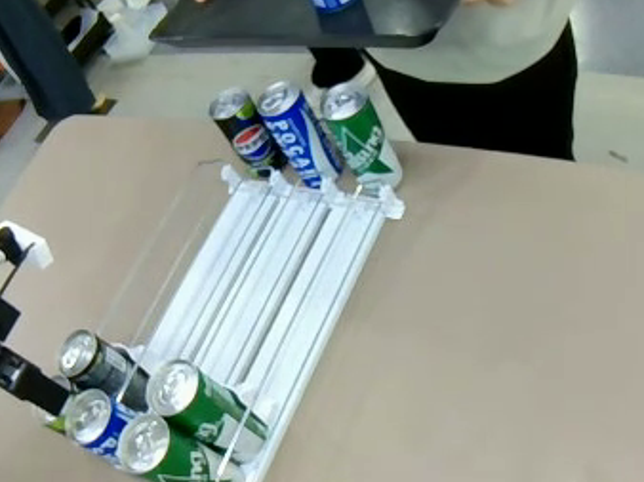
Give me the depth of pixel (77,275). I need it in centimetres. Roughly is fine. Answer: 91 cm.
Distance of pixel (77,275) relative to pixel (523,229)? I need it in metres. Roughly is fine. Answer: ~0.59 m
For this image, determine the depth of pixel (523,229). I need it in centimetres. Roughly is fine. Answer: Around 68 cm.
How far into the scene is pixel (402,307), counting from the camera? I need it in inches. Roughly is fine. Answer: Roughly 27 in from the viewpoint.
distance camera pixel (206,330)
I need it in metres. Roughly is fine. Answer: Roughly 0.76 m from the viewpoint.
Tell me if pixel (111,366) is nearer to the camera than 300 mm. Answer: No
